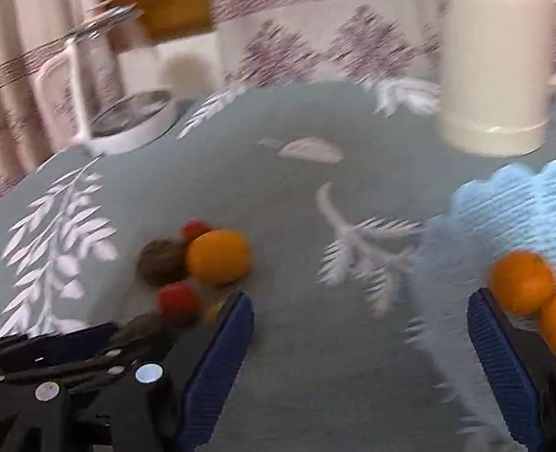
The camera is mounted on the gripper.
Question: How far away from the viewer does point (174, 247) sit?
1. 53.3 centimetres 2. 28.3 centimetres
Answer: 2

Question: Estimate the camera's range to point (233, 250).
1. 25.6 centimetres 2. 17.7 centimetres
Answer: 1

Question: Give me the range from the camera to point (494, 230).
1. 44.9 centimetres 2. 21.3 centimetres
Answer: 2

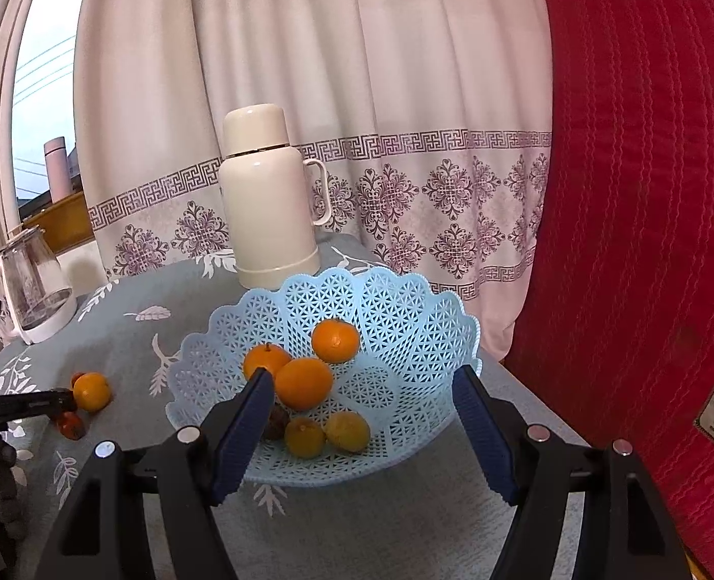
Question: How far away from the viewer does point (229, 78) sit?
1. 29.7 centimetres 2. 134.7 centimetres 3. 81.4 centimetres 4. 49.2 centimetres
Answer: 4

Question: Estimate the camera's range to point (191, 272).
1. 85.7 centimetres 2. 49.5 centimetres
Answer: 2

Question: Give me the range from the camera to point (514, 456).
1. 1.4 centimetres 2. 2.3 centimetres 3. 6.4 centimetres 4. 3.8 centimetres
Answer: 3

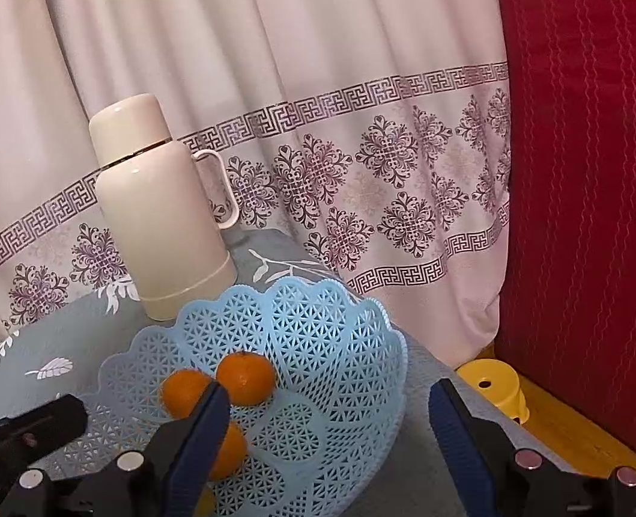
Question: How far away from the viewer does point (519, 91) sit?
1. 80.6 centimetres 2. 24.3 centimetres 3. 44.2 centimetres
Answer: 1

Question: Estimate the camera's range to point (342, 82).
1. 120.4 centimetres 2. 66.4 centimetres 3. 36.6 centimetres 4. 20.2 centimetres
Answer: 2

Question: Give me the range from the camera to point (362, 452).
1. 5.1 centimetres 2. 27.9 centimetres 3. 9.0 centimetres 4. 15.8 centimetres
Answer: 4

